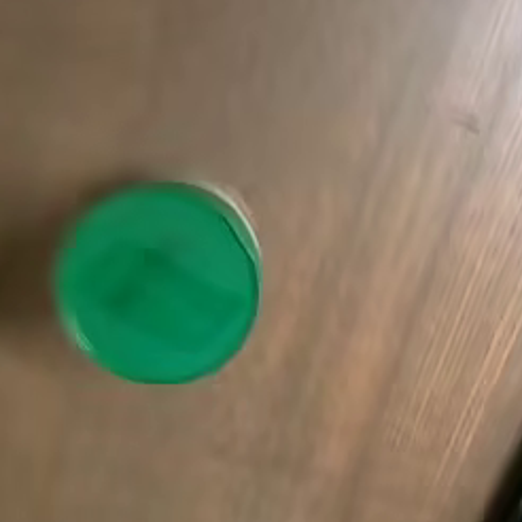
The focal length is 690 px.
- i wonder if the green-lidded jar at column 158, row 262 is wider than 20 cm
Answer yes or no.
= no
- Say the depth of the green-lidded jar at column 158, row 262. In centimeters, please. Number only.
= 22.0
